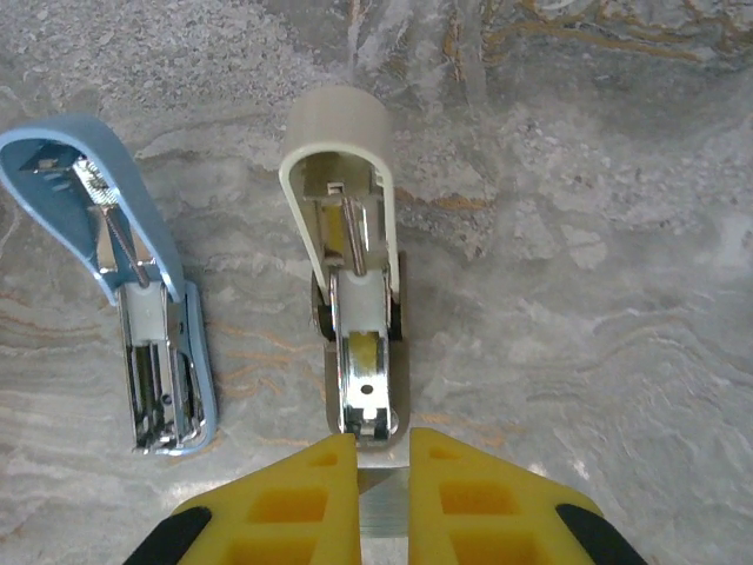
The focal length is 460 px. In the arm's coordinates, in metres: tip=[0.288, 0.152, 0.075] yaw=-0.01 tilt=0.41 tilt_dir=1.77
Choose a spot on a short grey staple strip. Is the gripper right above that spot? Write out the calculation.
Short grey staple strip: pixel (382, 518)
Going straight down, the gripper lands at: (395, 394)
Error right in the picture ≈ -0.001 m
Error up in the picture ≈ -0.019 m
Picture right, in the arm's axes = (cos(yaw), sin(yaw)) = (cos(-0.01), sin(-0.01)) = (1.000, -0.010)
Picture up, in the arm's axes = (-sin(yaw), cos(yaw)) = (0.010, 1.000)
Move = error right × picture right + error up × picture up = -0.001 × (1.000, -0.010) + (-0.019) × (0.010, 1.000) = (-0.001, -0.019) m
New position = tip + move = (0.288, 0.152) + (-0.001, -0.019) = (0.287, 0.133) m
Distance to move = √((-0.001)² + (-0.019)²) = 0.019 m
Lined up (within 0.02 m)? 0.019 < 0.02, so yes
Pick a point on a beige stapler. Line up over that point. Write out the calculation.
Beige stapler: pixel (353, 296)
Going straight down, the gripper lands at: (395, 394)
Error right in the picture ≈ -0.011 m
Error up in the picture ≈ 0.030 m
Picture right, in the arm's axes = (cos(yaw), sin(yaw)) = (cos(-0.01), sin(-0.01)) = (1.000, -0.010)
Picture up, in the arm's axes = (-sin(yaw), cos(yaw)) = (0.010, 1.000)
Move = error right × picture right + error up × picture up = -0.011 × (1.000, -0.010) + 0.030 × (0.010, 1.000) = (-0.011, 0.030) m
New position = tip + move = (0.288, 0.152) + (-0.011, 0.030) = (0.277, 0.182) m
Distance to move = √((-0.011)² + 0.030²) = 0.032 m
Lined up before the move (within 0.02 m)? 0.032 ≥ 0.02, so no
